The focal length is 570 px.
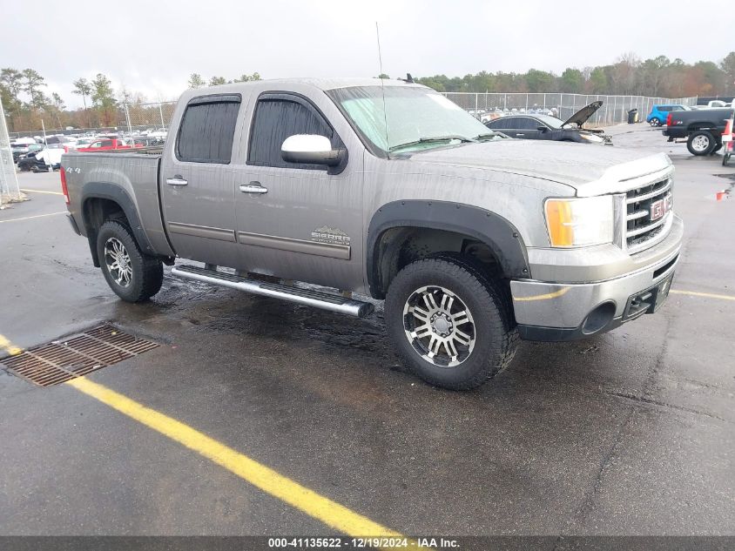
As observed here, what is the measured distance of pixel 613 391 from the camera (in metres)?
3.75

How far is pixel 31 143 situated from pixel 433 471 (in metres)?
47.5

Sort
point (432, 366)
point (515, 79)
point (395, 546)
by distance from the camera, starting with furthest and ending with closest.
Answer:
point (515, 79)
point (432, 366)
point (395, 546)

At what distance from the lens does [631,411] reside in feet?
11.5

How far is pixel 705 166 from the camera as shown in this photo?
53.3 feet

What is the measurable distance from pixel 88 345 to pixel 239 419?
2.13 metres

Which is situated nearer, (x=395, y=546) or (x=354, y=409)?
(x=395, y=546)

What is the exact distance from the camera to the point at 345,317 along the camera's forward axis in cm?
535

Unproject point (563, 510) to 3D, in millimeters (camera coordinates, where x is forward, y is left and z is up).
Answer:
(2654, -906, -1090)

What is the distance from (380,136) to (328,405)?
1.86 m

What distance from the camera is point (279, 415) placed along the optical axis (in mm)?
3594

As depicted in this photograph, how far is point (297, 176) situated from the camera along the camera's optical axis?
4.12 meters

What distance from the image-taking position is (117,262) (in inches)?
233

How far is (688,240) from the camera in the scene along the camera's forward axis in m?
7.65

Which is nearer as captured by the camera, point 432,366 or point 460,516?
point 460,516

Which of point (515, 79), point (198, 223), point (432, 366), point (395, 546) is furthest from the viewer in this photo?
point (515, 79)

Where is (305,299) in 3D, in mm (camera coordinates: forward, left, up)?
(4274, 465, -175)

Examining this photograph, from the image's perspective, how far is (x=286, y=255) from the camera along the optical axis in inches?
171

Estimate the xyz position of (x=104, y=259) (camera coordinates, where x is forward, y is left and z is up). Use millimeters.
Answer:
(5982, 2751, 164)

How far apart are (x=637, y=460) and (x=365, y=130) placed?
2617mm

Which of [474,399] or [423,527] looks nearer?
[423,527]

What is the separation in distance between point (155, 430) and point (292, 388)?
91 centimetres

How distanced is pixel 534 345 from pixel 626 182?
5.45 ft
